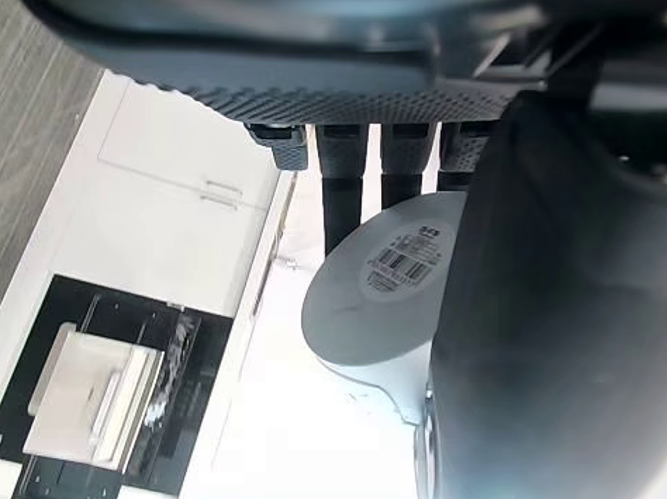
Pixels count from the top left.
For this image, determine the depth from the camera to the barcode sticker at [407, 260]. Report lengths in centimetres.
Approximately 11.5 centimetres
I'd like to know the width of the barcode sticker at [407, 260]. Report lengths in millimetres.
Approximately 30 millimetres
